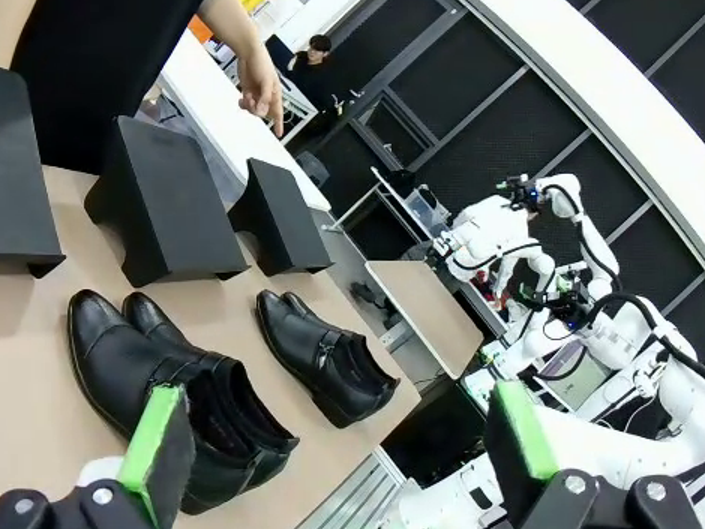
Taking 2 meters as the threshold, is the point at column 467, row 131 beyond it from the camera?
yes
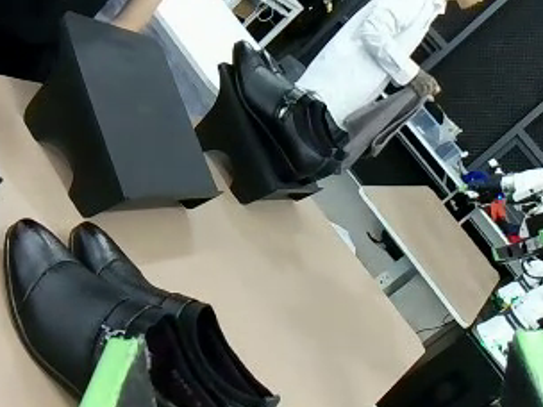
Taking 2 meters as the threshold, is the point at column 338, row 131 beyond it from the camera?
no
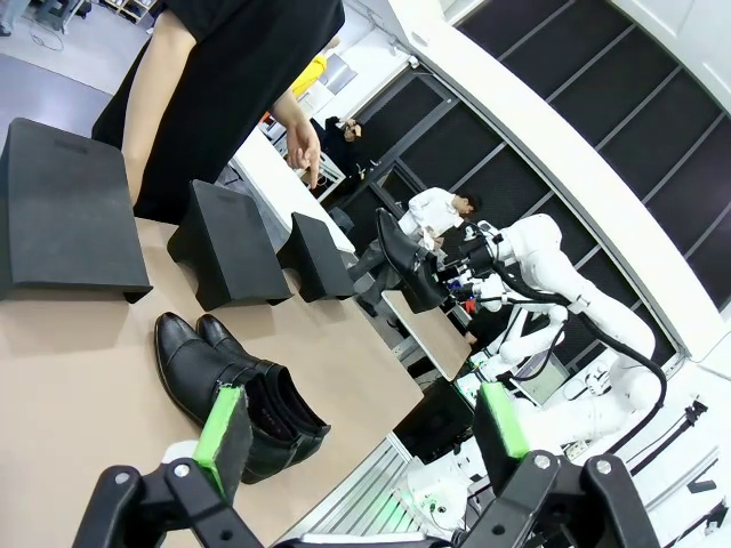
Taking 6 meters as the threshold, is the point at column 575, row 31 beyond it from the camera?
no
